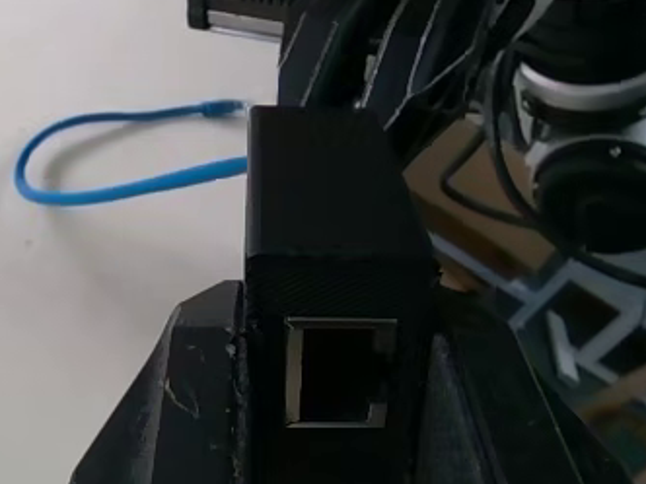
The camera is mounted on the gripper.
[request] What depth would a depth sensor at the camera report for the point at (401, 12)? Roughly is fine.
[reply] The point at (401, 12) sits about 16 centimetres away.
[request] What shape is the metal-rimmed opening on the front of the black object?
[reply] Roughly rectangular
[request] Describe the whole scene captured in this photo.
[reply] A black block-shaped object with a metal-rimmed opening sits between the dark jaws of a gripper. A blue cable curves across a pale surface on the left. On the right are dark cables, rounded black and white equipment and some brown, cardboard-like material.
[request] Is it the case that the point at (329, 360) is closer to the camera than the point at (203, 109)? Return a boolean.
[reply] True
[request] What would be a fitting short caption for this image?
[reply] Gripper holding a black block-shaped connector
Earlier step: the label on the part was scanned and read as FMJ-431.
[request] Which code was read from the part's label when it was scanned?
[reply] FMJ-431
